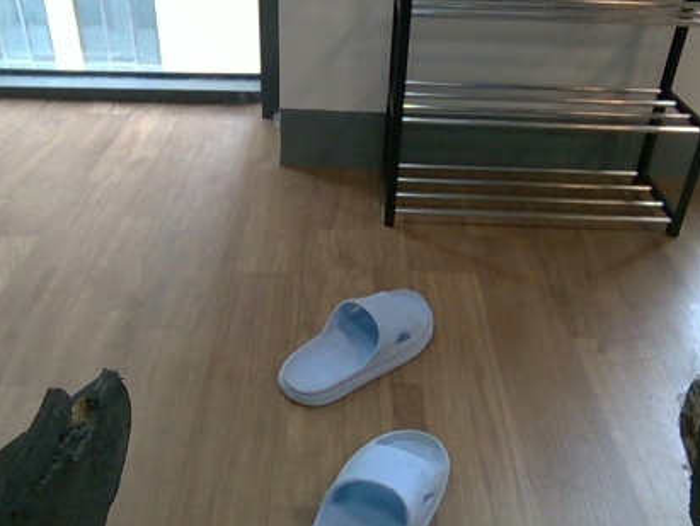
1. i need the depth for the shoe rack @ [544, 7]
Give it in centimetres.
110.1
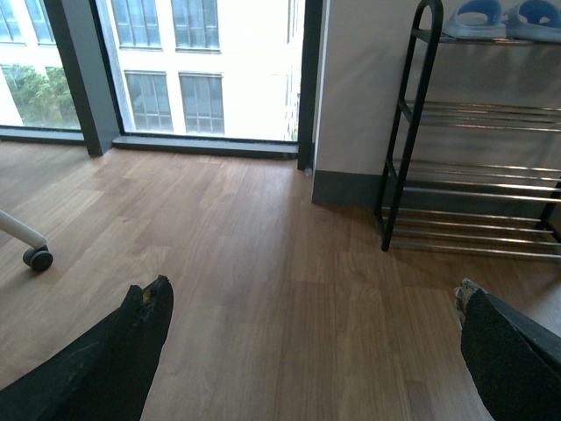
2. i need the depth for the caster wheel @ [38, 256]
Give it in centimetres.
86.3
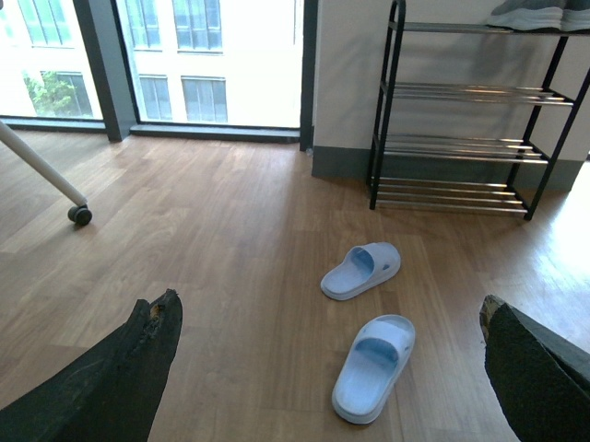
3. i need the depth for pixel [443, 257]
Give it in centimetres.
92.9
